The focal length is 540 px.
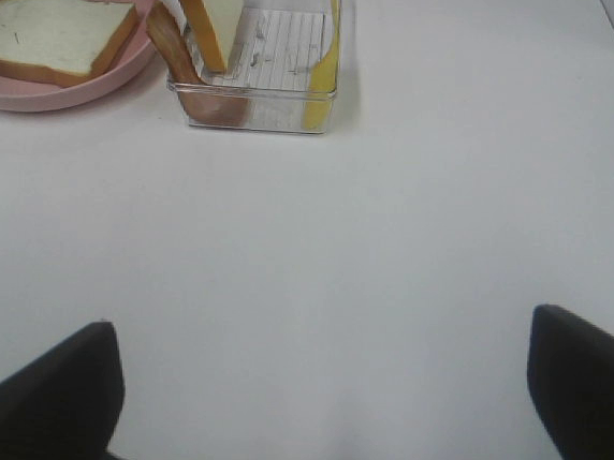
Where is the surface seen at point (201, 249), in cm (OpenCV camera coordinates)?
(-7.5, 1.4, 38.4)

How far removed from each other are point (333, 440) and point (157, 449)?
0.100 metres

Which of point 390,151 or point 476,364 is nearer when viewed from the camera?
point 476,364

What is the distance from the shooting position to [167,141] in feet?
1.452

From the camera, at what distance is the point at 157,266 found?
37.6 cm

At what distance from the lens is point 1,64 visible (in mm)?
460

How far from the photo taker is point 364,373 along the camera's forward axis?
336 mm

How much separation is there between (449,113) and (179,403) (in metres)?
0.319

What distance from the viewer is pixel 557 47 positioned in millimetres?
519

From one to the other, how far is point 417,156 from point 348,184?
65 millimetres

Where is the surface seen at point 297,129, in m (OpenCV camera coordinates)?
(-0.008, -0.084, 0.444)

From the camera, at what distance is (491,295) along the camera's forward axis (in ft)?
1.204

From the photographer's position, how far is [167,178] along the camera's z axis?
16.55 inches

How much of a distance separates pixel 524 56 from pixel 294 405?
0.394 meters

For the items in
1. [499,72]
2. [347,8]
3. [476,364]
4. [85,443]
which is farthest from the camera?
[347,8]

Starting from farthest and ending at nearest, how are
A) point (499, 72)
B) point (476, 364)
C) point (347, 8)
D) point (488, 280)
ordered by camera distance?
point (347, 8) > point (499, 72) > point (488, 280) > point (476, 364)

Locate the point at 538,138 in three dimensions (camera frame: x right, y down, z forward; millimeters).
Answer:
(195, -77, 450)

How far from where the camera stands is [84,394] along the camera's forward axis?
4.12 inches

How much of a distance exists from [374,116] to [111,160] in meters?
0.220

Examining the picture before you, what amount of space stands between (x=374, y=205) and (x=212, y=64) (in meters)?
0.200

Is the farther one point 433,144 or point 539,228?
point 433,144

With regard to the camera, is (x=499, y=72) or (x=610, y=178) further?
(x=499, y=72)

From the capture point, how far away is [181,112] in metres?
0.438
